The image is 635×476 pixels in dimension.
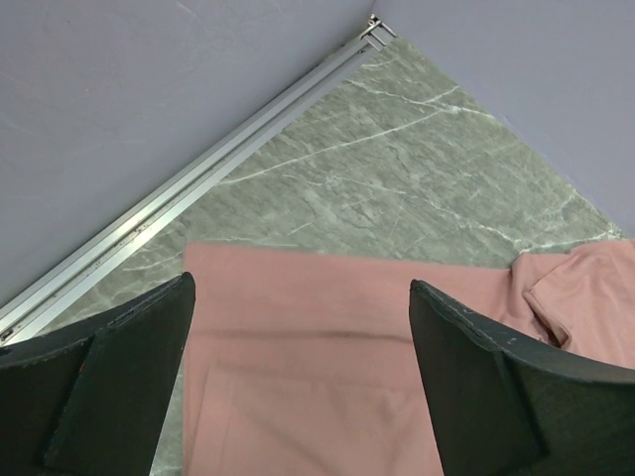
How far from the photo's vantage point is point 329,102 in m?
0.487

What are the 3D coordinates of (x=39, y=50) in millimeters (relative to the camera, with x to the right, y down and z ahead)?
(-150, -103, 208)

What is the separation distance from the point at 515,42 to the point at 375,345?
40.9cm

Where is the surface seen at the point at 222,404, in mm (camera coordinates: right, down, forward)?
(-83, 145, 342)

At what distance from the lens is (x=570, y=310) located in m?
0.478

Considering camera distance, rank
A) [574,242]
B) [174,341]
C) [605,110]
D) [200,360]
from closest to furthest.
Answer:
[174,341]
[200,360]
[605,110]
[574,242]

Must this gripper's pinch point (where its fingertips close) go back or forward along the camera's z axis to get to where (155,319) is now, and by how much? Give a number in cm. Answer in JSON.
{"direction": "back", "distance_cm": 3.5}

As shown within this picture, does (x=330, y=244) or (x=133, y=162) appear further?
(x=330, y=244)

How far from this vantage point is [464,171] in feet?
1.668

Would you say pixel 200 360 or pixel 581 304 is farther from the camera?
pixel 581 304

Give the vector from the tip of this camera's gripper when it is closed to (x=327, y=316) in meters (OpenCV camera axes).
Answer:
(0.018, 0.060, 0.245)

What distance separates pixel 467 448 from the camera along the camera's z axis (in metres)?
0.091

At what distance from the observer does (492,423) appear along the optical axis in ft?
0.259

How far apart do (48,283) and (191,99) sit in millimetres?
213

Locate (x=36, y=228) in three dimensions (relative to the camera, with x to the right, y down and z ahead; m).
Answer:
(-0.228, -0.010, 0.313)

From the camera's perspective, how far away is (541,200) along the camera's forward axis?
52.8 centimetres

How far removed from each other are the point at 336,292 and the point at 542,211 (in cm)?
32.2

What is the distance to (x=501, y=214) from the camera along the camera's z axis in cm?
50.0

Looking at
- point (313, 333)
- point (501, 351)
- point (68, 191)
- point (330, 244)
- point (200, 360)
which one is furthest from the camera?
point (330, 244)

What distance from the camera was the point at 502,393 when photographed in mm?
74

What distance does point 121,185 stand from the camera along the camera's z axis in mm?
365

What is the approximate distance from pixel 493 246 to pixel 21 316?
0.503m

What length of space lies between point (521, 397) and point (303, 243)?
1.149 feet

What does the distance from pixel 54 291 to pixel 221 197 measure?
0.175 m

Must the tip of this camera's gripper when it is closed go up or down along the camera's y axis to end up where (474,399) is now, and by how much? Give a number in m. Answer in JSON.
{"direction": "down", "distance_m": 0.018}

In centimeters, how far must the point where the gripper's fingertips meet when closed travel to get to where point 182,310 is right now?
4.4

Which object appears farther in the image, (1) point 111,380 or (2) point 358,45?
(2) point 358,45
